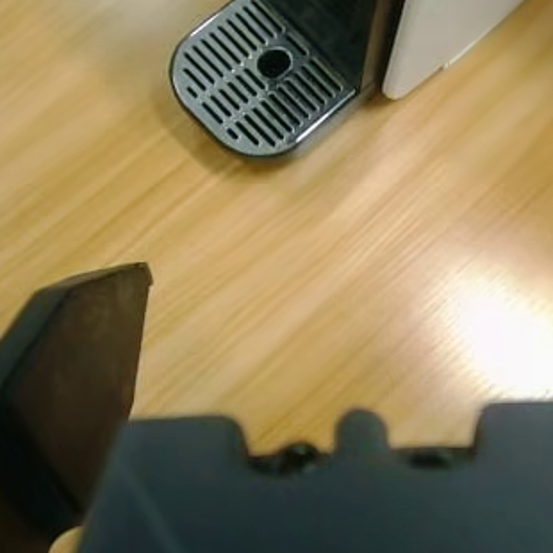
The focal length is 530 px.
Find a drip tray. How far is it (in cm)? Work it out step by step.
Pixel: (248, 74)
Endpoints: (199, 27), (308, 136)
Size in pixels = sqrt((308 - 199)**2 + (136 - 27)**2) = 154 px
Actual size ~ 8.4 cm
Distance from the camera = focal length * actual size / size in pixels = 530 * 8.4 / 154 = 28.9 cm
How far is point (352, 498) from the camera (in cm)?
4.9
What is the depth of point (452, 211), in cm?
30.9
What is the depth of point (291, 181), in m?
0.302
